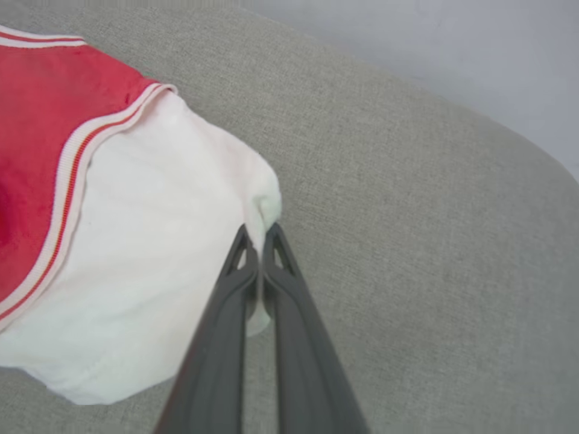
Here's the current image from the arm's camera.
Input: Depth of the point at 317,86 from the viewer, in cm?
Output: 23.1 centimeters
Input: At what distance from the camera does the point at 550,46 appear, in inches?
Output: 12.6 inches
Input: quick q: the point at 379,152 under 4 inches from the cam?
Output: no
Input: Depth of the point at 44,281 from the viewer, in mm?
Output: 144 millimeters
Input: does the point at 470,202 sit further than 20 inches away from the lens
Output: no
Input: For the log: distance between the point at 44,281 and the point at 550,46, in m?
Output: 0.493 meters
